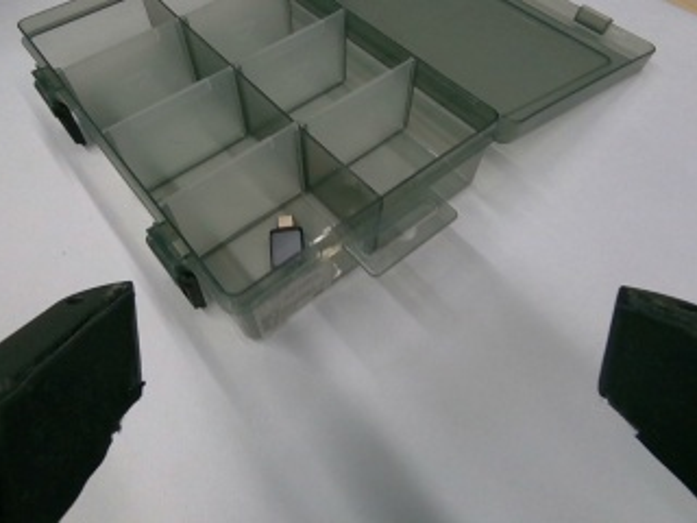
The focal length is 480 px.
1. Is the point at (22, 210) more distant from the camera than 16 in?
no
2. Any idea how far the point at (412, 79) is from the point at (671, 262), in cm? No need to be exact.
14 cm
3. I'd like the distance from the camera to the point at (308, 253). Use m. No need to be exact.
0.16 m
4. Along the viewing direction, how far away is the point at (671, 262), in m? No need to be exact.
0.21 m
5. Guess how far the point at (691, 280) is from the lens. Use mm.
203 mm
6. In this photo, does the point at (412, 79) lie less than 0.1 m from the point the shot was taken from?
no
